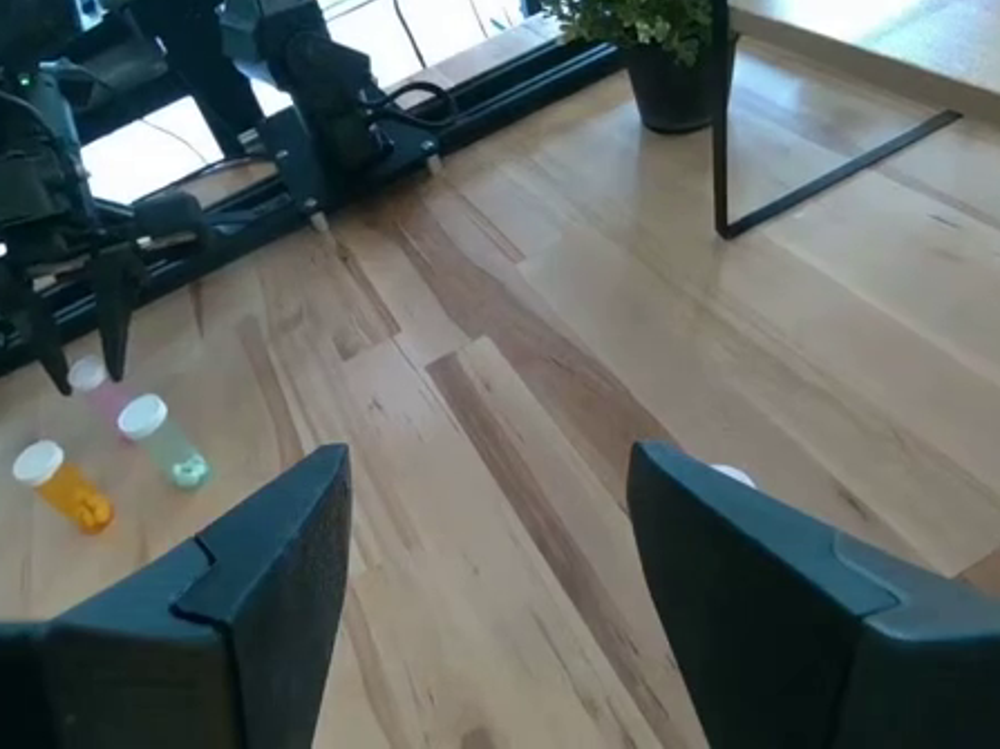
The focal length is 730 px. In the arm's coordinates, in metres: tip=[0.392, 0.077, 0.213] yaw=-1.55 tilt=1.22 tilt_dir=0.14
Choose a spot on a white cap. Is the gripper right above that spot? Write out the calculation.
White cap: at (39, 461)
Where the gripper would land: below the image
Gap right in the image ~ -0.293 m
Gap up in the image ~ 0.189 m
Image right, in the arm's axes = (cos(yaw), sin(yaw)) = (cos(-1.55), sin(-1.55)) = (0.021, -1.000)
Image up, in the arm's axes = (-sin(yaw), cos(yaw)) = (1.000, 0.021)
Move = gap right * image right + gap up * image up = -0.293 * (0.021, -1.000) + 0.189 * (1.000, 0.021) = (0.183, 0.297) m
New position = tip + move = (0.392, 0.077) + (0.183, 0.297) = (0.575, 0.374) m
Length of the move = sqrt(0.183**2 + 0.297**2) = 0.349 m
Lined up (within 0.02 m)? 0.349 >= 0.02, so no
